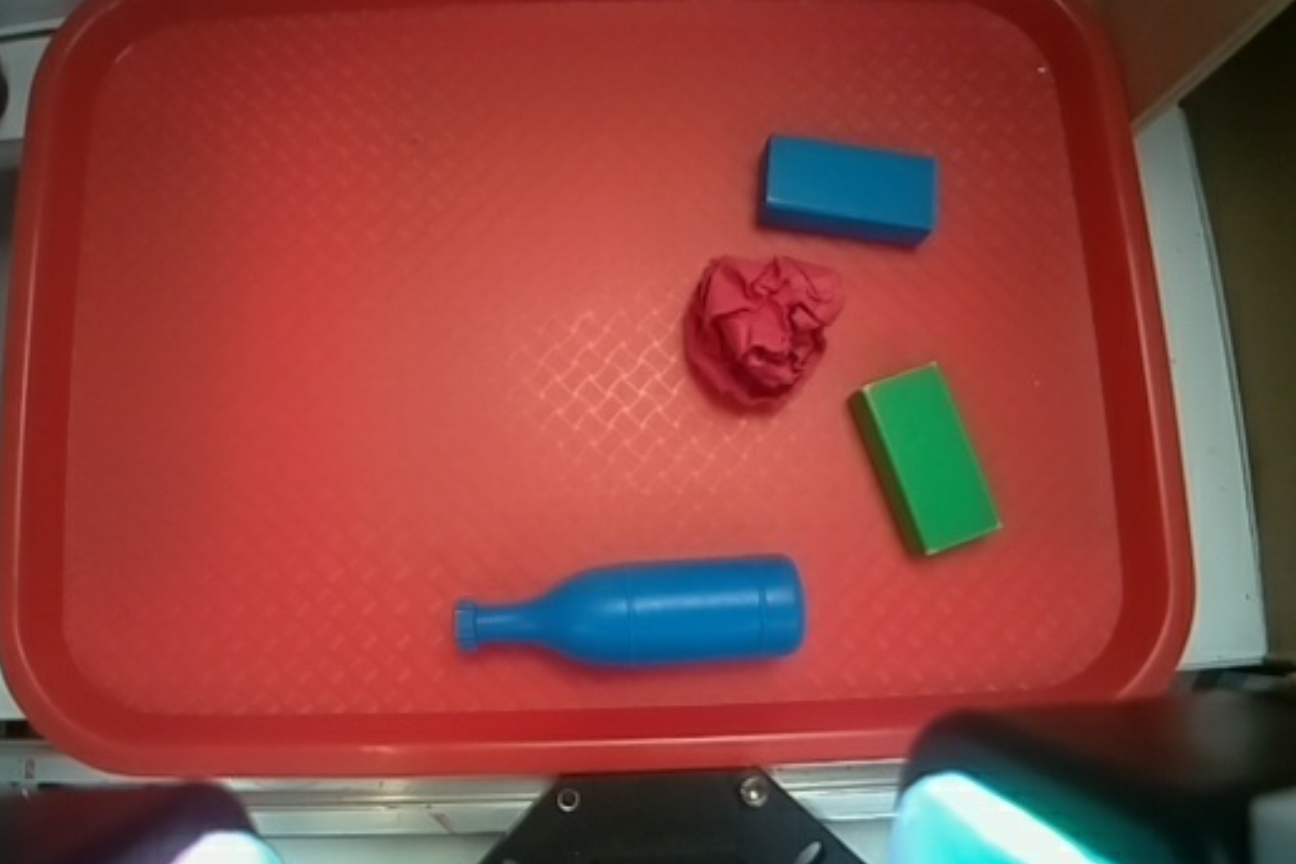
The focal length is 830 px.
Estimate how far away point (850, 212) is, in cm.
28.9
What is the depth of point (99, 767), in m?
0.267
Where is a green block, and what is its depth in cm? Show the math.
Location: (928, 460)
Endpoints: (894, 377), (960, 546)
Apparent size = sqrt((960 - 894)^2 + (546 - 377)^2) = 181 px
Actual size: about 6.1 cm
Distance = focal length * actual size / apparent size = 830 * 6.1 / 181 = 28.0 cm
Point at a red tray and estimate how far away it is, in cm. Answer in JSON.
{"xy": [591, 729], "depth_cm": 27.3}
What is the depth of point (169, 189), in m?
0.303
